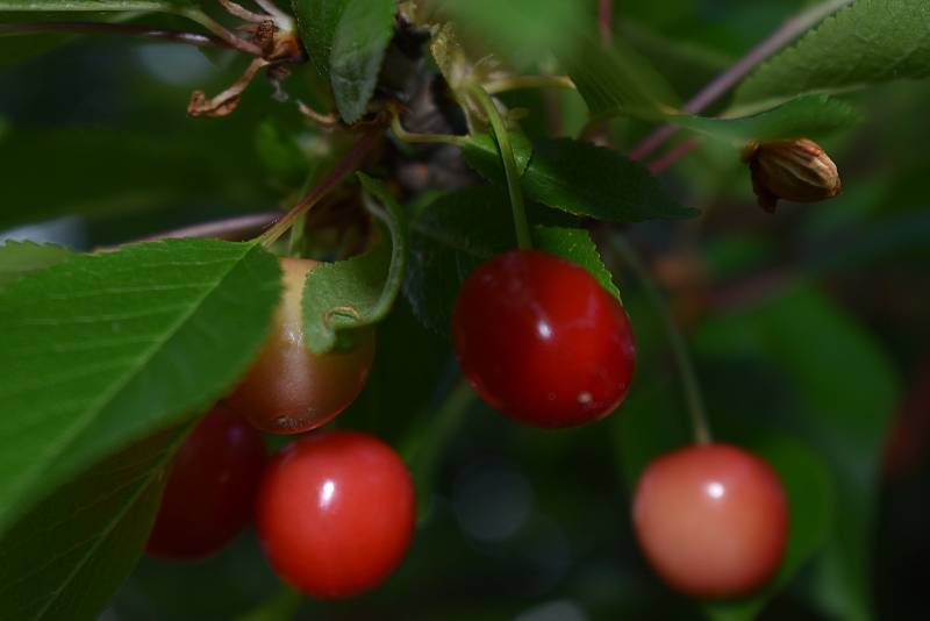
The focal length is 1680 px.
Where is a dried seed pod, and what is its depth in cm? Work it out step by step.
Location: (791, 172)
Edges: (743, 158), (838, 179)
Span in pixels = sqrt((838 - 743)^2 + (179 - 158)^2) = 97 px
Physical span: about 1.0 cm
Distance from the camera = focal length * physical span / span in pixels = 1680 * 1.0 / 97 = 17.3 cm
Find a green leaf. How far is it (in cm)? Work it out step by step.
Location: (474, 244)
Edges: (412, 261), (584, 230)
Span in pixels = sqrt((584 - 412)^2 + (261 - 230)^2) = 175 px
Physical span: about 1.9 cm
Distance from the camera = focal length * physical span / span in pixels = 1680 * 1.9 / 175 = 18.2 cm
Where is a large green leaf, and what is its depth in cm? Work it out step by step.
Location: (589, 183)
Edges: (466, 152), (696, 211)
Span in pixels = sqrt((696 - 466)^2 + (211 - 152)^2) = 237 px
Physical span: about 2.4 cm
Distance from the camera = focal length * physical span / span in pixels = 1680 * 2.4 / 237 = 17.0 cm
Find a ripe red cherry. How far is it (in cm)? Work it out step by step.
Location: (543, 341)
Edges: (466, 280), (620, 401)
Span in pixels = sqrt((620 - 466)^2 + (401 - 280)^2) = 196 px
Physical span: about 1.9 cm
Distance from the camera = focal length * physical span / span in pixels = 1680 * 1.9 / 196 = 16.3 cm
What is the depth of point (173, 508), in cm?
19.7
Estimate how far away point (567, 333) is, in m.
0.16
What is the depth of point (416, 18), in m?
0.18
